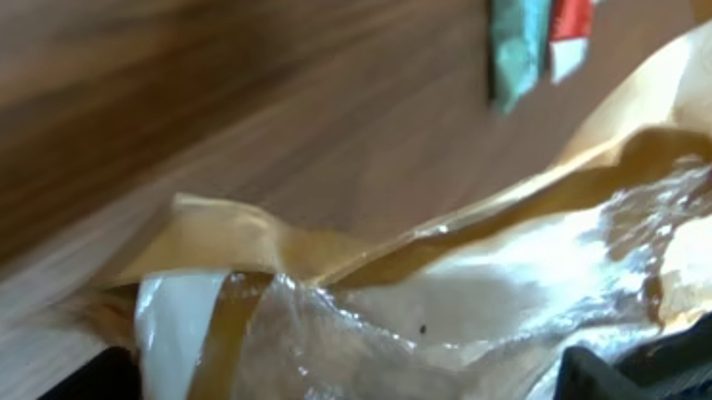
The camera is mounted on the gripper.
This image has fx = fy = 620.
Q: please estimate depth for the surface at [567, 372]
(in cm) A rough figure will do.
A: 8 cm.
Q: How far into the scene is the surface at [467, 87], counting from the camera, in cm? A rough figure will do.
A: 33 cm.
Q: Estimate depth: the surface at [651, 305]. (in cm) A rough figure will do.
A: 12 cm.
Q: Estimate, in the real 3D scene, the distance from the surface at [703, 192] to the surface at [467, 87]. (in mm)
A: 225 mm.
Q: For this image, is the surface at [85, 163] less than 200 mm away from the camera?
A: Yes.
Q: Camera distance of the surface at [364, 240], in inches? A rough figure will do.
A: 12 in.
